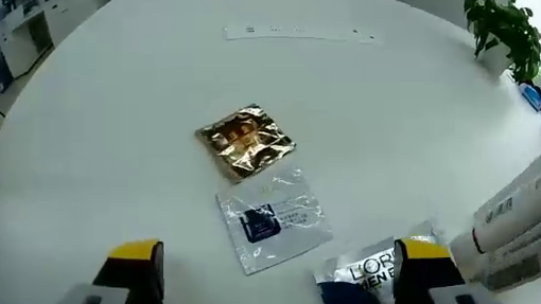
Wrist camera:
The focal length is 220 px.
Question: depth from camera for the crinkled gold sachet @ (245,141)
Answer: 0.184 m

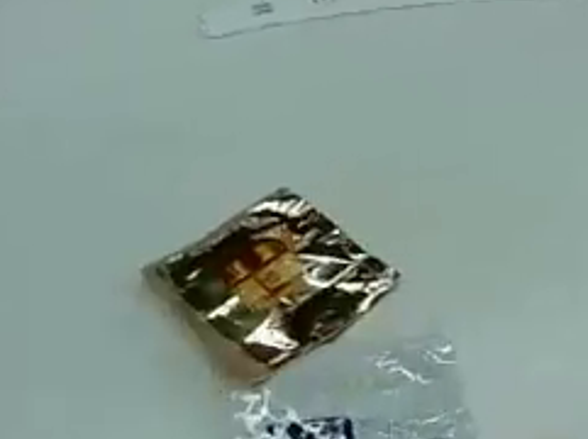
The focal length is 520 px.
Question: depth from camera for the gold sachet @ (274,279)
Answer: 0.166 m

